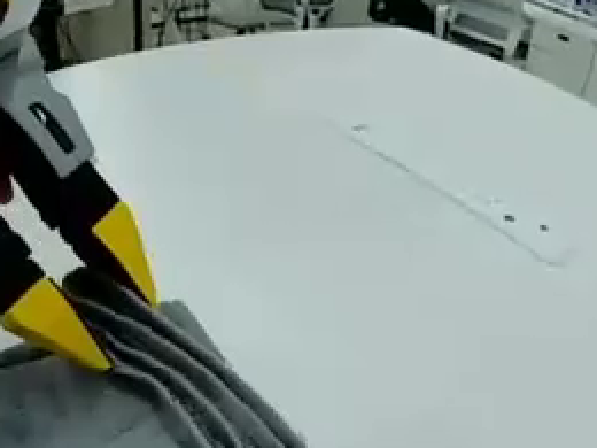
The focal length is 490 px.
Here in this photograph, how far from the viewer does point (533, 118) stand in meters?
0.669

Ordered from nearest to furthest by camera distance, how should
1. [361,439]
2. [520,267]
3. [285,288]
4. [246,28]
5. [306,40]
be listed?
[361,439], [285,288], [520,267], [306,40], [246,28]

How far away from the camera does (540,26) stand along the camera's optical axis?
2.432 m

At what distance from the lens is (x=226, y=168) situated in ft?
1.455

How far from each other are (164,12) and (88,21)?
398 millimetres

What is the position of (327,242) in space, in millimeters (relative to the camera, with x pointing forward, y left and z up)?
(354, -21, -13)

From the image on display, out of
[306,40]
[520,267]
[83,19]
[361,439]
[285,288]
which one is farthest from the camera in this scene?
[83,19]

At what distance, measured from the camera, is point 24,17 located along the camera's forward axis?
5.75 inches

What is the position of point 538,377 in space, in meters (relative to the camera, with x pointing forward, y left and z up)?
(0.256, -0.146, -0.086)

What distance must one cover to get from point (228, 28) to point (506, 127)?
2919 millimetres

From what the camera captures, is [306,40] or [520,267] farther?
[306,40]

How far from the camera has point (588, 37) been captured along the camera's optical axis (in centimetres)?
221.0

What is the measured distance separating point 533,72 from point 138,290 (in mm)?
2920

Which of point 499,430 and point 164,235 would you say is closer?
point 499,430

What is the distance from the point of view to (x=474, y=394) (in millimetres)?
244

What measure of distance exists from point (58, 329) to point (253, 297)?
149mm

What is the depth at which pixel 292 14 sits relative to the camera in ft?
10.948

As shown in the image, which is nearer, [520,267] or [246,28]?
[520,267]

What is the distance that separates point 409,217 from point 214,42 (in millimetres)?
658

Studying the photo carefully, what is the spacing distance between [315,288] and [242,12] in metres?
3.312

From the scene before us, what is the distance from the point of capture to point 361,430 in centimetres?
22.3

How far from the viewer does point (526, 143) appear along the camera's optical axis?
1.872 feet

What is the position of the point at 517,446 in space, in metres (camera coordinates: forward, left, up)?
(0.216, -0.117, -0.111)
